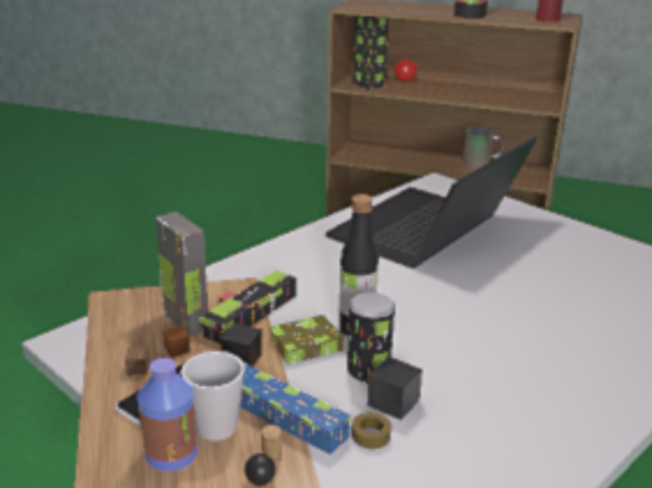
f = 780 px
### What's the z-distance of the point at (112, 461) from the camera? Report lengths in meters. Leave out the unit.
0.991

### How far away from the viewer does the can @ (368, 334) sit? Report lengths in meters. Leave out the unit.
1.107

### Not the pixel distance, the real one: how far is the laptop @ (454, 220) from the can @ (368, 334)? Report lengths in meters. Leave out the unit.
0.440

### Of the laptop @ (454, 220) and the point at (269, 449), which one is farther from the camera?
laptop @ (454, 220)

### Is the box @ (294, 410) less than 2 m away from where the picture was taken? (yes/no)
yes

